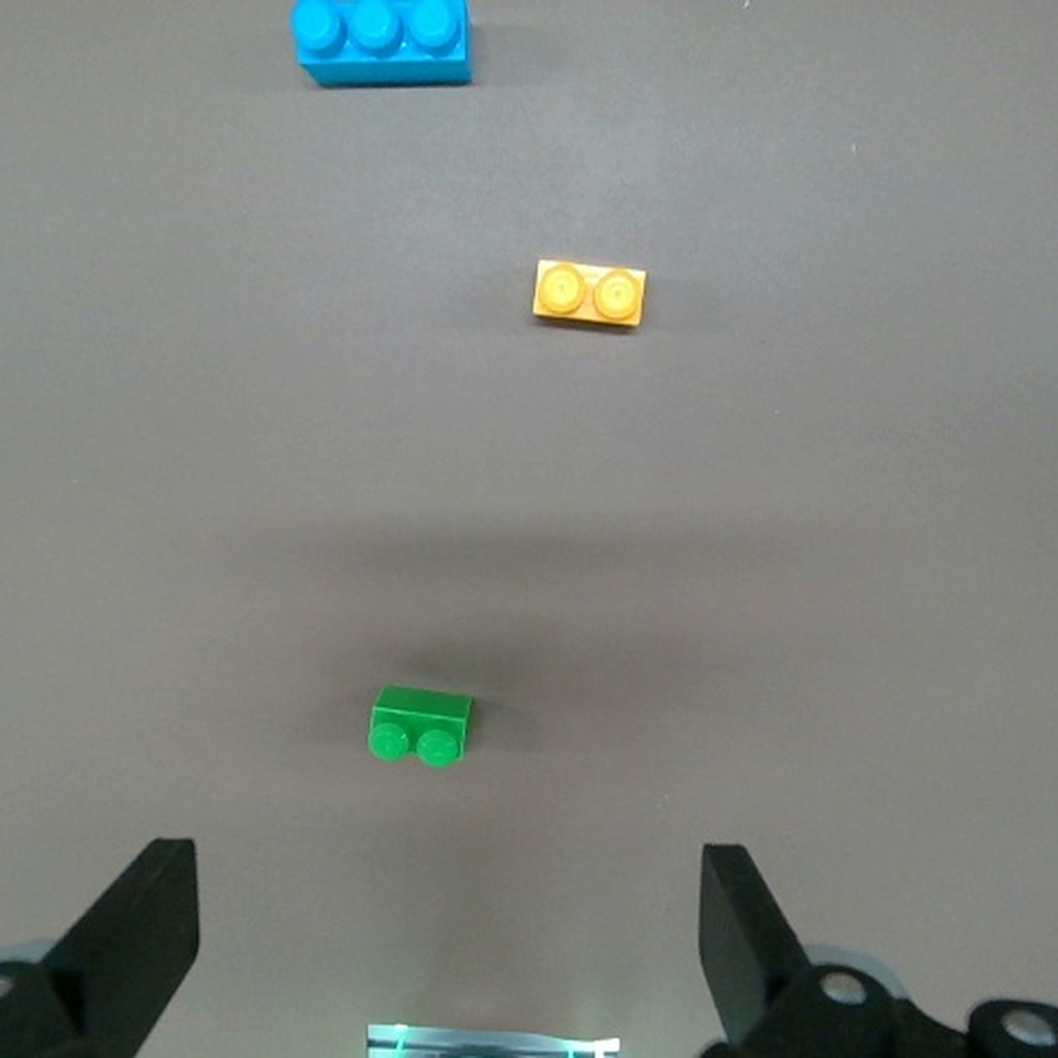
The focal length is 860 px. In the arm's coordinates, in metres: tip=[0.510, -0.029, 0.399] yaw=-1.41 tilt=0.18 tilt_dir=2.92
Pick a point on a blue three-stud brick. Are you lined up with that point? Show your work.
Blue three-stud brick: pixel (380, 38)
Where the gripper would land: (533, 473)
Error right in the image: about -0.078 m
Error up in the image: about 0.247 m
Image right, in the arm's axes = (cos(yaw), sin(yaw)) = (cos(-1.41), sin(-1.41)) = (0.160, -0.987)
Image up, in the arm's axes = (-sin(yaw), cos(yaw)) = (0.987, 0.160)
Move = error right * image right + error up * image up = -0.078 * (0.160, -0.987) + 0.247 * (0.987, 0.160) = (0.231, 0.117) m
Goal = tip + move = (0.510, -0.029) + (0.231, 0.117) = (0.741, 0.088) m
Distance to move = sqrt(0.231^2 + 0.117^2) = 0.259 m
Lined up (within 0.02 m)? 0.259 >= 0.02, so no
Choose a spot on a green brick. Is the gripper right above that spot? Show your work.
Green brick: pixel (419, 728)
Where the gripper would land: (533, 473)
Error right in the image: about -0.074 m
Error up in the image: about -0.160 m
Image right, in the arm's axes = (cos(yaw), sin(yaw)) = (cos(-1.41), sin(-1.41)) = (0.160, -0.987)
Image up, in the arm's axes = (-sin(yaw), cos(yaw)) = (0.987, 0.160)
Move = error right * image right + error up * image up = -0.074 * (0.160, -0.987) + (-0.160) * (0.987, 0.160) = (-0.170, 0.047) m
Goal = tip + move = (0.510, -0.029) + (-0.170, 0.047) = (0.340, 0.018) m
Distance to move = sqrt((-0.170)^2 + 0.047^2) = 0.176 m
Lined up (within 0.02 m)? 0.176 >= 0.02, so no
